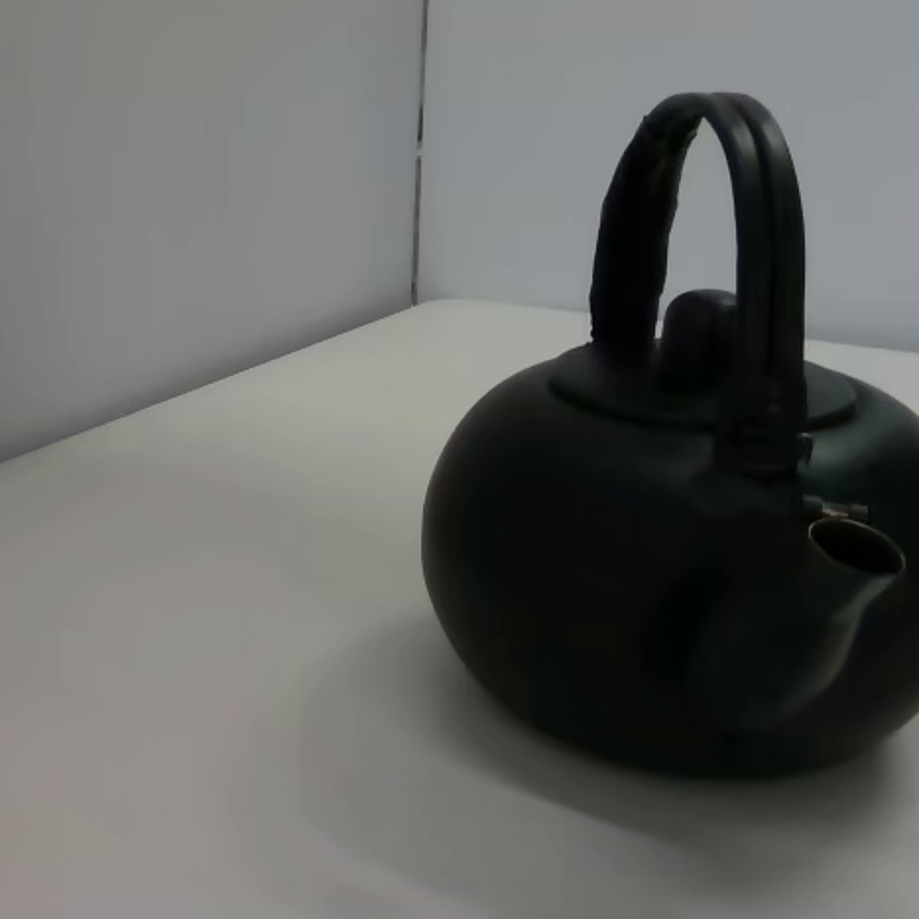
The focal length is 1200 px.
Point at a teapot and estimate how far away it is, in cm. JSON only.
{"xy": [681, 526], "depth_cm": 25.1}
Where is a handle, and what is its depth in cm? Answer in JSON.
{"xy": [766, 408], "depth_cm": 24.7}
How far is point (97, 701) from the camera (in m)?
0.324
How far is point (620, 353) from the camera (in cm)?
31.4
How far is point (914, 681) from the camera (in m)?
0.266
